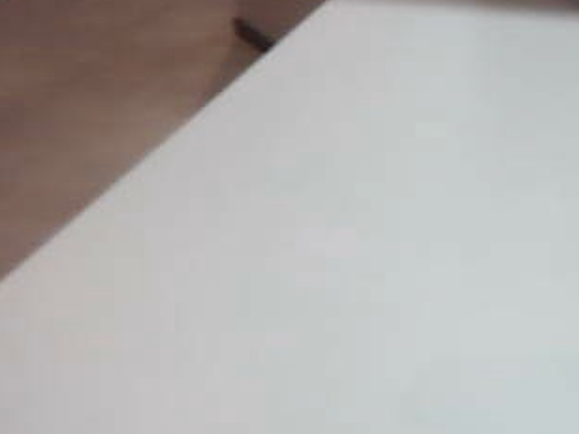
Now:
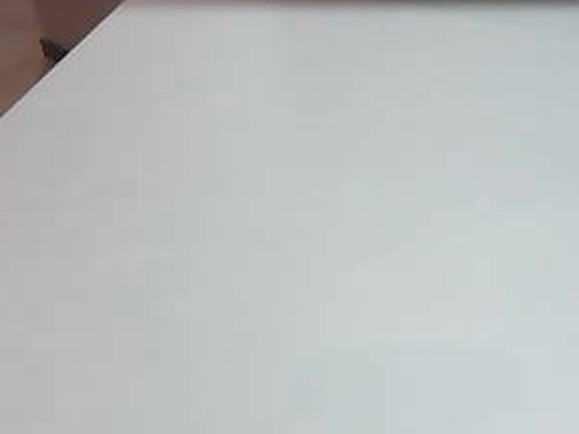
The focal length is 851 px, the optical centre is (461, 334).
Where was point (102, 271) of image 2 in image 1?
[305, 248]
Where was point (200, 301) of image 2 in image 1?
[393, 289]
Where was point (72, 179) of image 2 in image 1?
[282, 158]
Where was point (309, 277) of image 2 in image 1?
[498, 279]
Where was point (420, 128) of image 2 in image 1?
out of view
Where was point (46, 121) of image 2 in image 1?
[261, 100]
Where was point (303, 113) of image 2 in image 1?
[501, 117]
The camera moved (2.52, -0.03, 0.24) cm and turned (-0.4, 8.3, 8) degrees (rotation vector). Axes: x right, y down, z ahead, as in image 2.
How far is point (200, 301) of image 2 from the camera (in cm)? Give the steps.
Match in image 1: (393, 289)
Lens distortion: small
Corrected for the turn = (393, 289) rotated by (0.4, -8.3, -8) degrees = (261, 301)
Parallax in x = 261 − 200 = 61 px
Pixels from centre = 261 − 461 = -200 px
Depth = (focal length × move right − pixels from centre × move ahead) / parallax = (851 × 2.52 − (-200) × 0.24) / 61 = (2144.52 − (-48)) / 61 = 2192.52 / 61 = 35.9 cm
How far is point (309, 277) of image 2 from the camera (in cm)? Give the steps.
Match in image 1: (498, 279)
Lens distortion: small
Corrected for the turn = (498, 279) rotated by (0.4, -8.3, -8) degrees = (366, 277)
Parallax in x = 366 − 309 = 57 px
Pixels from centre = 366 − 461 = -95 px
Depth = (focal length × move right − pixels from centre × move ahead) / parallax = (851 × 2.52 − (-95) × 0.24) / 57 = (2144.52 − (-22.8)) / 57 = 2167.32 / 57 = 38.0 cm
